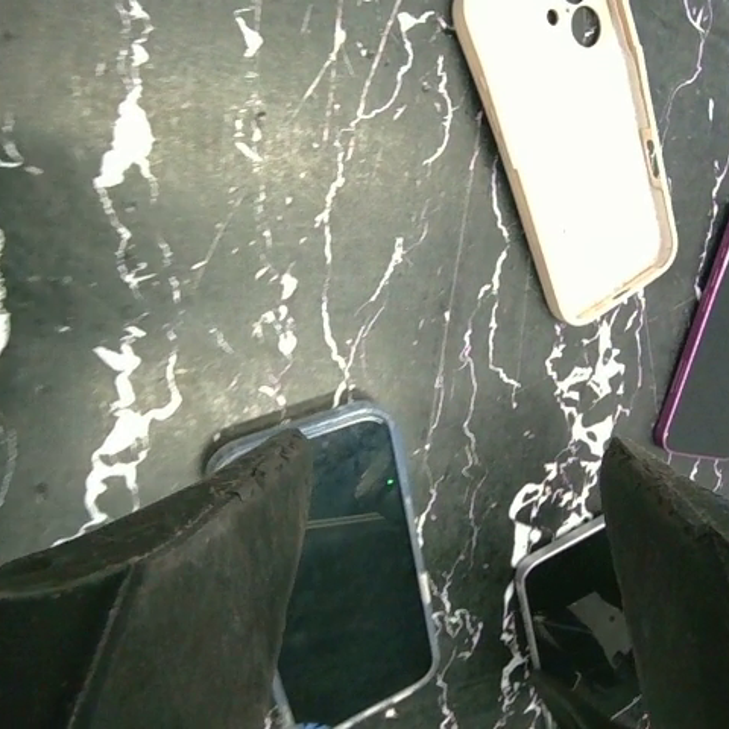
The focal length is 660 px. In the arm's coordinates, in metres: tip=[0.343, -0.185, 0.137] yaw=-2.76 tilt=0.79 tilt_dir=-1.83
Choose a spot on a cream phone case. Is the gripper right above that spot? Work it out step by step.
Cream phone case: at (562, 87)
Spot straight below the gripper: (291, 344)
Gap right in the image ≈ 0.118 m
Gap up in the image ≈ 0.098 m
Image right, in the arm's axes = (cos(yaw), sin(yaw)) = (cos(-2.76), sin(-2.76)) = (-0.928, -0.372)
Image up, in the arm's axes = (-sin(yaw), cos(yaw)) = (0.372, -0.928)
Move = gap right * image right + gap up * image up = 0.118 * (-0.928, -0.372) + 0.098 * (0.372, -0.928) = (-0.073, -0.135) m
Goal = tip + move = (0.343, -0.185) + (-0.073, -0.135) = (0.270, -0.320) m
Length of the move = sqrt((-0.073)^2 + (-0.135)^2) = 0.153 m
Lined up (within 0.02 m)? 0.153 >= 0.02, so no
